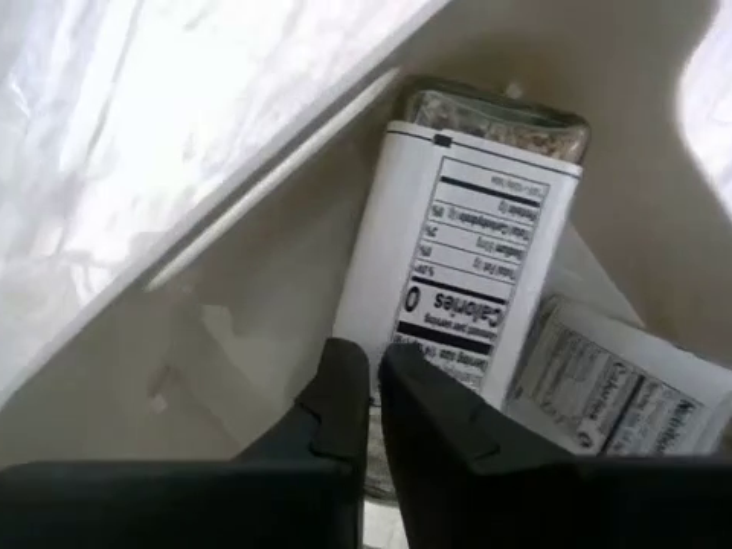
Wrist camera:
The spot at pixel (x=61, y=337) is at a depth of 0.134 m.
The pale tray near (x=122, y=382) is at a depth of 0.144 m.
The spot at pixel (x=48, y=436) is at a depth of 0.139 m.
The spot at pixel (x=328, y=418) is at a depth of 0.068 m.
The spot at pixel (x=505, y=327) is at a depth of 0.108 m.
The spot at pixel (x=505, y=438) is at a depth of 0.064 m.
